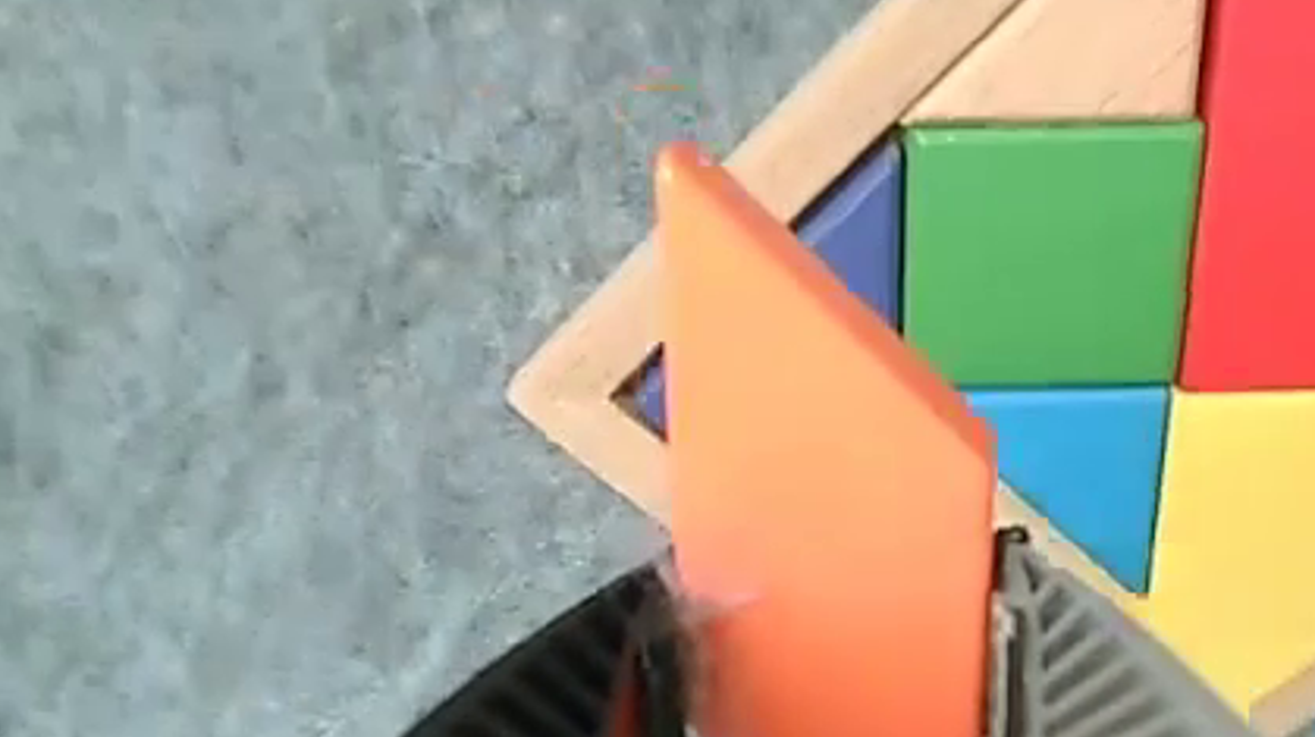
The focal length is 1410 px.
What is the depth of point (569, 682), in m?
0.111
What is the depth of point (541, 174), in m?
0.181
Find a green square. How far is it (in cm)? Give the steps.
Pixel: (1043, 233)
Edge pixels: (905, 254), (1187, 254)
Apparent size = 1187 - 905 = 282 px
Actual size ≈ 3.5 cm
Depth = focal length · actual size / apparent size = 1410 · 3.5 / 282 = 17.5 cm
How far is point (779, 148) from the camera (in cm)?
17.1
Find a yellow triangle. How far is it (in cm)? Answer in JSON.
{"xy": [1310, 503], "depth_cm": 19.1}
